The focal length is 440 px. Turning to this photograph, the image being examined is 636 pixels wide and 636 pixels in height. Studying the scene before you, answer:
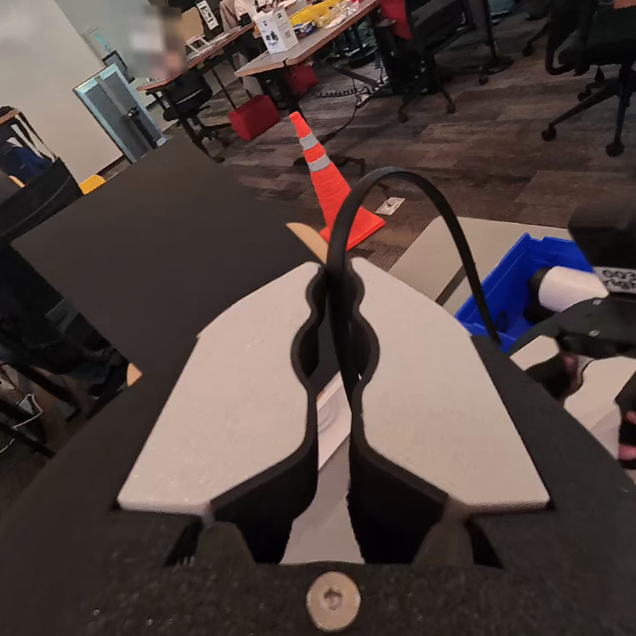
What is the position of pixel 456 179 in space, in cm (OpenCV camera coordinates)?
(77.9, -78.2, 237.0)

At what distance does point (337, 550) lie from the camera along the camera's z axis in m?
0.612

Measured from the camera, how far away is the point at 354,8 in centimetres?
279.6

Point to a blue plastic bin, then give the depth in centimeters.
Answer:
(509, 285), 72.2 centimeters

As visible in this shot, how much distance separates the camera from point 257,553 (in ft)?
2.095

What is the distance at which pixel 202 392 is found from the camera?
0.272 ft

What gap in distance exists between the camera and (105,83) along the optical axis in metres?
1.522

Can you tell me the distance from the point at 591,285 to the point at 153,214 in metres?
0.650

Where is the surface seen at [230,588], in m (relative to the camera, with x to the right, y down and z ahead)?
(-0.010, 0.031, 0.052)

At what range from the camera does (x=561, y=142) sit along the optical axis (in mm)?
2173

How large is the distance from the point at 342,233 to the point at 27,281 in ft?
5.771

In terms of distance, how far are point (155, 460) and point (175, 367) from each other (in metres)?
0.022

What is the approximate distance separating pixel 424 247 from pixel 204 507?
0.971m

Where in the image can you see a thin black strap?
[454, 219]

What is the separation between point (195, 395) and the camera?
82mm

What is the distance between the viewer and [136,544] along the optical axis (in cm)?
6.1
